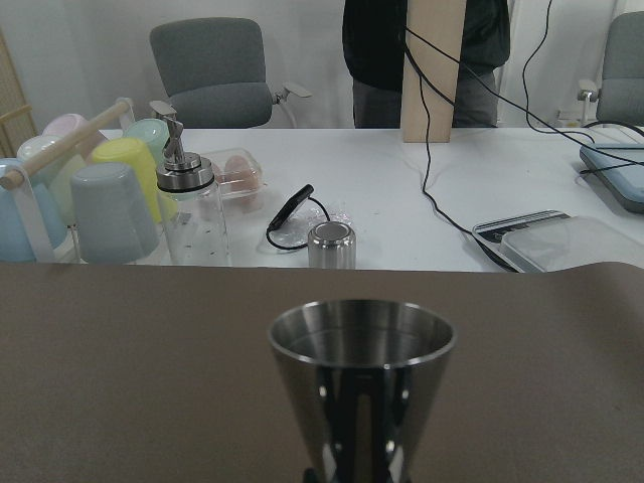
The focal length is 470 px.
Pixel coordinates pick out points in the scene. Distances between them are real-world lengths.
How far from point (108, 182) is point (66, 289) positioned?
104mm

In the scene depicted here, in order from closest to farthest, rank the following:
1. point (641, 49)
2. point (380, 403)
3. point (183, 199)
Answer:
1. point (380, 403)
2. point (183, 199)
3. point (641, 49)

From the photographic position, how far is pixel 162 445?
25.7cm

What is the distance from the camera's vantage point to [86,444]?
25.9cm

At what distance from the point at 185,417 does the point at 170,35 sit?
175.2 cm

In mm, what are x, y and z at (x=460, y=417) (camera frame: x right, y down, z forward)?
(79, 99, 268)

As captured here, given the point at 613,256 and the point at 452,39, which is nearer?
the point at 613,256

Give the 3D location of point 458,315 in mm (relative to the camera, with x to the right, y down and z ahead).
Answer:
(99, 52, 343)

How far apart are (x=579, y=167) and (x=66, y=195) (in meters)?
0.798

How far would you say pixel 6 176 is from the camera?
39.5 centimetres

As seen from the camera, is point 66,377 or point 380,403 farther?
point 66,377

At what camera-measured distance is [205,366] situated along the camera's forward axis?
30.5cm

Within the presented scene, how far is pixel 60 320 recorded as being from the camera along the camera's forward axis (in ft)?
1.141

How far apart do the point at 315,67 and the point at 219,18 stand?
19.25 inches

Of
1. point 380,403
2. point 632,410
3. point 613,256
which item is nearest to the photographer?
point 380,403

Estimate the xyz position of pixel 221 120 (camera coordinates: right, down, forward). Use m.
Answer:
(-0.401, -0.495, 1.867)

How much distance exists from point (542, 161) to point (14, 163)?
0.806m

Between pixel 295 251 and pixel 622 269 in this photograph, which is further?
pixel 295 251

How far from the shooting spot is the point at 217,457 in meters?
0.250

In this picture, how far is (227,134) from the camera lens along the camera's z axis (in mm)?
1017

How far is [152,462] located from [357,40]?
106.9 centimetres

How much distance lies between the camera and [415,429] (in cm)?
17.0

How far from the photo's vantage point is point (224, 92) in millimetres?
1866
